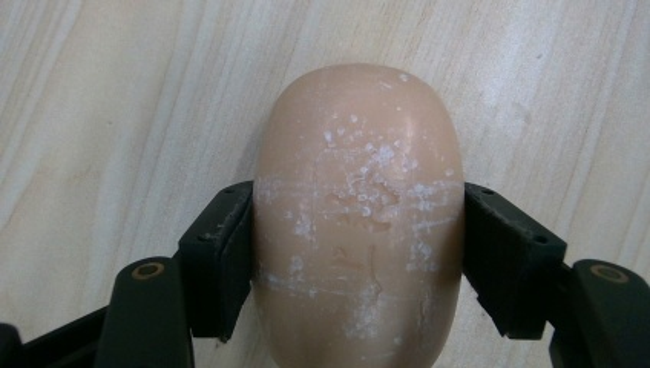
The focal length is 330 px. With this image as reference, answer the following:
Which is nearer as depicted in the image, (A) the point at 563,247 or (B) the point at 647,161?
(A) the point at 563,247

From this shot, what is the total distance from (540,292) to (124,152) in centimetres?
12.6

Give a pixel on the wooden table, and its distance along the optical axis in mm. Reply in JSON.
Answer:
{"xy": [100, 98], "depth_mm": 113}

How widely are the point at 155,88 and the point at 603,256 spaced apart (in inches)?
6.43

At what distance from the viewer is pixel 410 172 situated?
0.07 m

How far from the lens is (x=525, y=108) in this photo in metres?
0.11

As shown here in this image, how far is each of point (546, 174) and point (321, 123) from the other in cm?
8.6

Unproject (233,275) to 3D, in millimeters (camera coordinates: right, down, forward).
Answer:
(-20, 21, 74)

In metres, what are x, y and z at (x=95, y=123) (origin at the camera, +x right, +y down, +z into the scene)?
(-0.078, -0.021, 0.113)

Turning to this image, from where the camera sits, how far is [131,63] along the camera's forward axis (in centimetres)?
11.3

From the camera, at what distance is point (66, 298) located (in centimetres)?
11.2

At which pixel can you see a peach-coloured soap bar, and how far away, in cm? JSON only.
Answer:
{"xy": [357, 223], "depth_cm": 7.2}

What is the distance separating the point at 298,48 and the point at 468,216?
77 millimetres

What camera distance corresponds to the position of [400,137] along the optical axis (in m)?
0.07

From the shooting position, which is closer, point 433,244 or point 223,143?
point 433,244

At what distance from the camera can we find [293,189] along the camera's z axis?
0.07 m

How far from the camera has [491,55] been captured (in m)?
0.11

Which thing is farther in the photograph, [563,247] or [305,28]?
[305,28]

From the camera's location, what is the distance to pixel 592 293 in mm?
58
